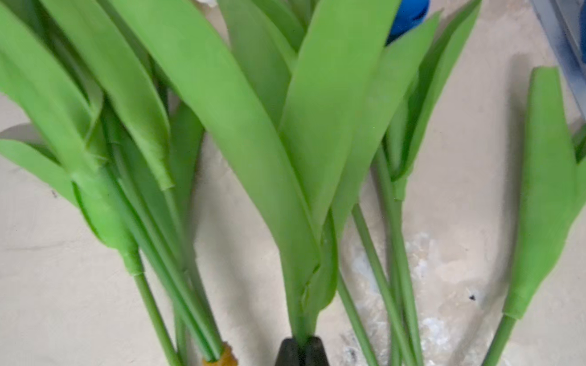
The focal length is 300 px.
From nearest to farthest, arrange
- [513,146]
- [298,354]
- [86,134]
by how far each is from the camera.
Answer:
[298,354] < [86,134] < [513,146]

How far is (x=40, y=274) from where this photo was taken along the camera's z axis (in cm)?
17.2

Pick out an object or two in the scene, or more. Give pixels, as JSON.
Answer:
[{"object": "orange band", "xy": [219, 365]}]

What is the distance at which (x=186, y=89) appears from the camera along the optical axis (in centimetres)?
10.2

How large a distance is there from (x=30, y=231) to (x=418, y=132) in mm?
217

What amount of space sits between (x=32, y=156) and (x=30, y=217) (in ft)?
0.117

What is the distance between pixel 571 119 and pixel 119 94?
20.9cm

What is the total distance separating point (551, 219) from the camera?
12.6 cm

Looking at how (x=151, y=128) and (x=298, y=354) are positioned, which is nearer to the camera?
(x=298, y=354)

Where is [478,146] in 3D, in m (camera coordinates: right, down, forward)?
(0.093, -0.017, 0.148)

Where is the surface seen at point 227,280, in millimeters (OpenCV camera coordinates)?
(-34, 48, 157)

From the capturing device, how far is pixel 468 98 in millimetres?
151

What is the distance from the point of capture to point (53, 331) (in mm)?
168

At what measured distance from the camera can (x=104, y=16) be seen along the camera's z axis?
129 millimetres

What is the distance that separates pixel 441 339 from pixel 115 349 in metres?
0.168

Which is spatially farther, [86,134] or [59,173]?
[59,173]

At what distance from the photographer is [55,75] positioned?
0.120 m

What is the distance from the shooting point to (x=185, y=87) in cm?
10.2
